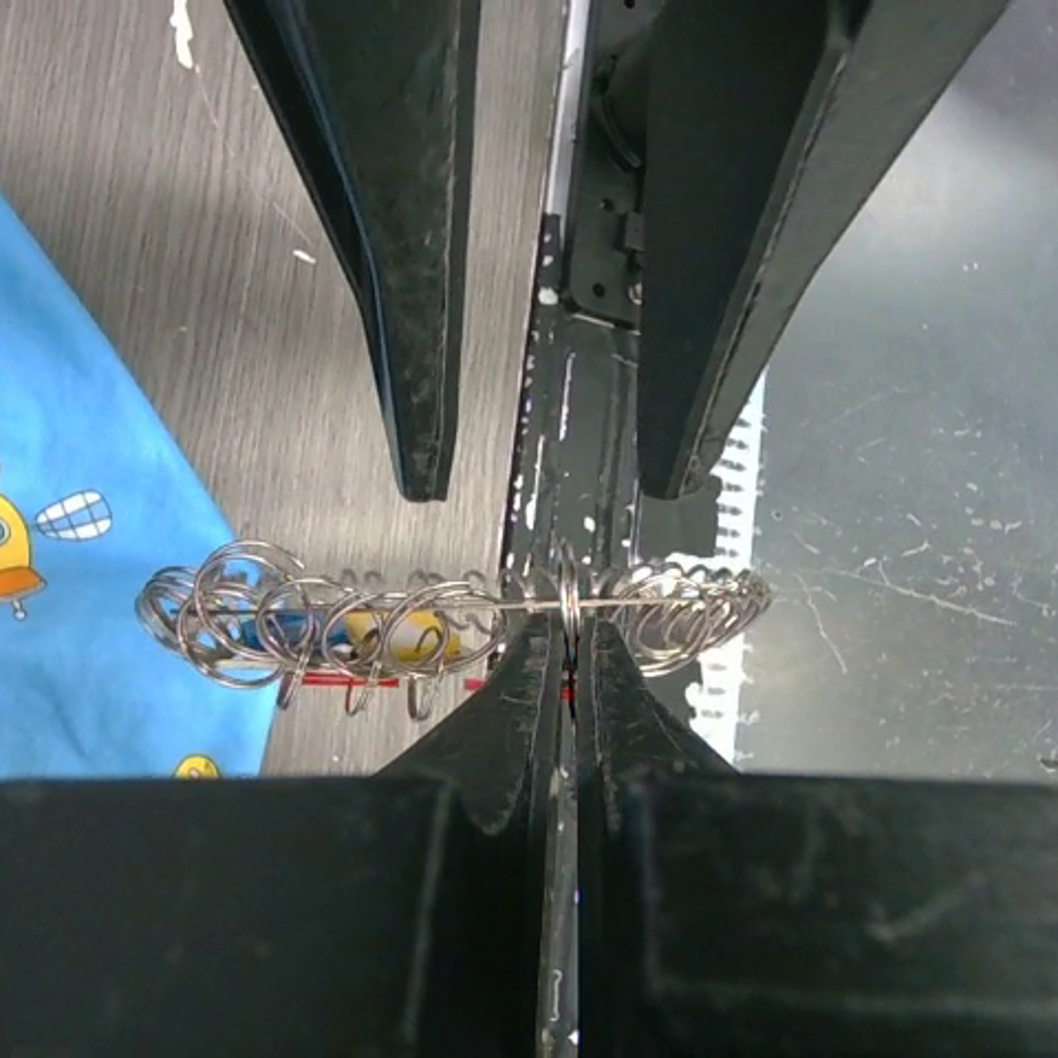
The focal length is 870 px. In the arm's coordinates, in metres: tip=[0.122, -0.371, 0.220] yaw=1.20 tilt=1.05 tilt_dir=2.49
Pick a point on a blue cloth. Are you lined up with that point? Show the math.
Blue cloth: pixel (34, 490)
Going straight down, the gripper lands at: (327, 624)
Error right in the picture ~ -0.099 m
Error up in the picture ~ 0.042 m
Picture right, in the arm's axes = (cos(yaw), sin(yaw)) = (cos(1.20), sin(1.20)) = (0.362, 0.932)
Picture up, in the arm's axes = (-sin(yaw), cos(yaw)) = (-0.932, 0.362)
Move = error right * picture right + error up * picture up = -0.099 * (0.362, 0.932) + 0.042 * (-0.932, 0.362) = (-0.075, -0.077) m
New position = tip + move = (0.122, -0.371) + (-0.075, -0.077) = (0.047, -0.448) m
Length of the move = sqrt((-0.075)**2 + (-0.077)**2) = 0.107 m
Lined up (within 0.02 m)? 0.107 >= 0.02, so no
